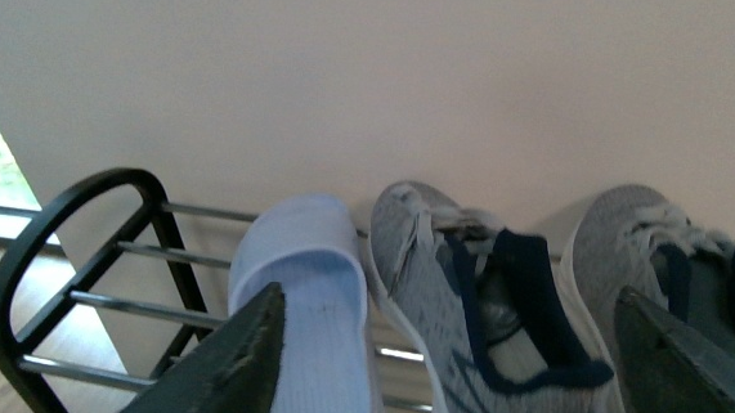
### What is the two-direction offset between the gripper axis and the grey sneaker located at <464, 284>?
The sideways and vertical offset from the gripper's axis to the grey sneaker located at <464, 284> is 0.020 m to the right and 0.105 m down.

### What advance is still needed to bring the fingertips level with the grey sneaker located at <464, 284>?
The grey sneaker located at <464, 284> is 0.125 m ahead.

